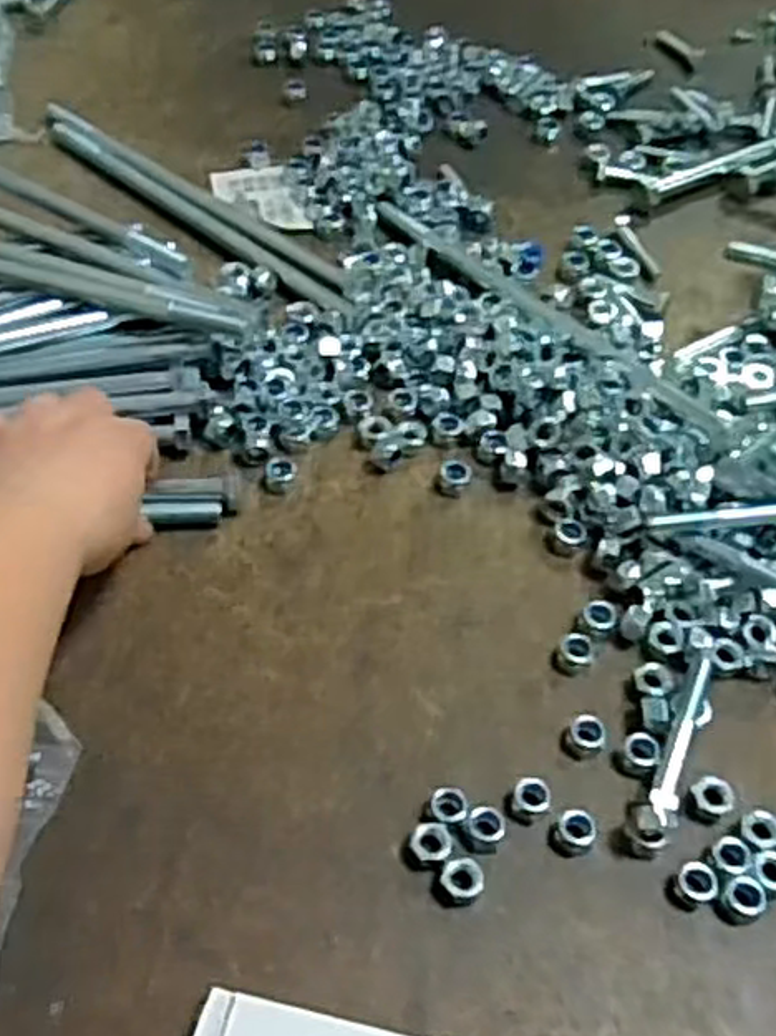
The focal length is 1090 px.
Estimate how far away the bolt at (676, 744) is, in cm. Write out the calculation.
Edge pixels: (709, 638), (658, 827)
True span ≈ 7.9 cm
Span in pixels = √((709 - 658)² + (827 - 638)²) = 196 px
Distance from the camera = focal length × true span / span in pixels = 1090 × 7.9 / 196 = 43.9 cm
